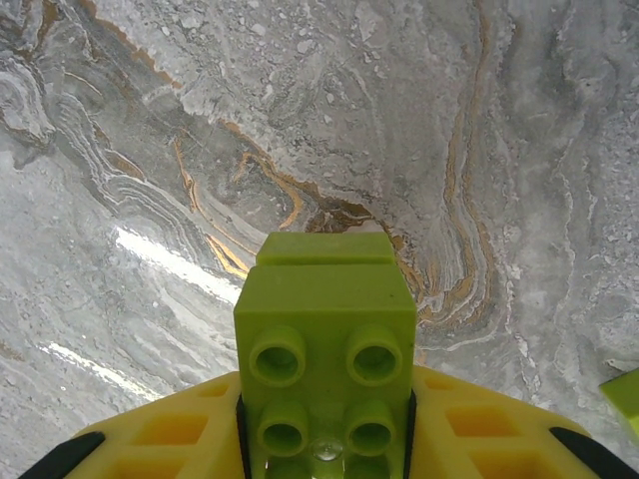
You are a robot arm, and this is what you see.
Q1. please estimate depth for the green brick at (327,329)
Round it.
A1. ~0.07 m

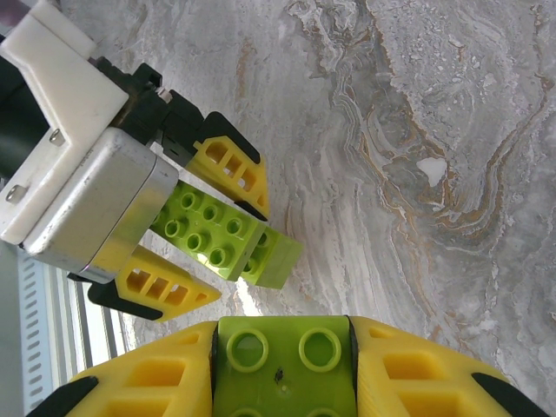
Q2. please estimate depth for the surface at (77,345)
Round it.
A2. ~0.32 m

